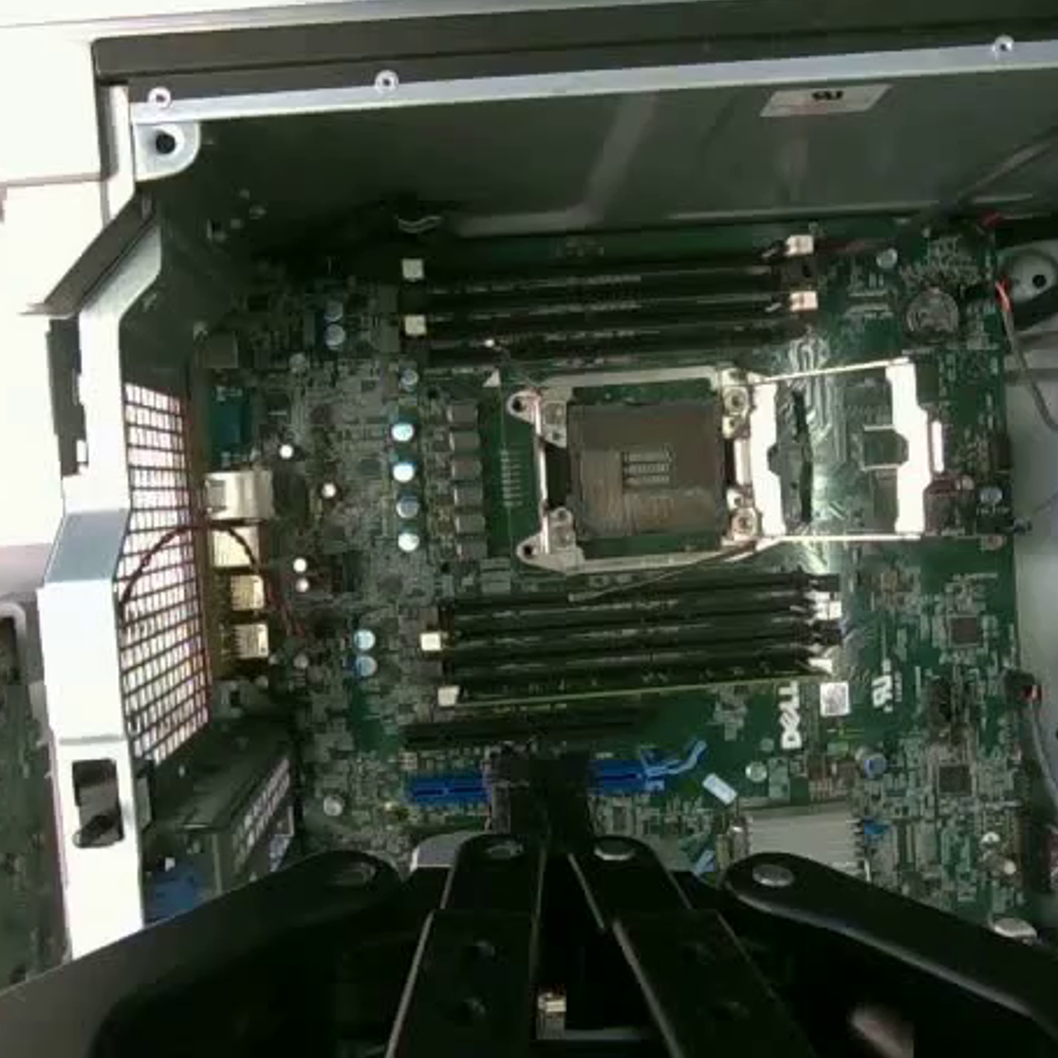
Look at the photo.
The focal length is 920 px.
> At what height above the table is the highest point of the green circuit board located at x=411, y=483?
6.4 centimetres
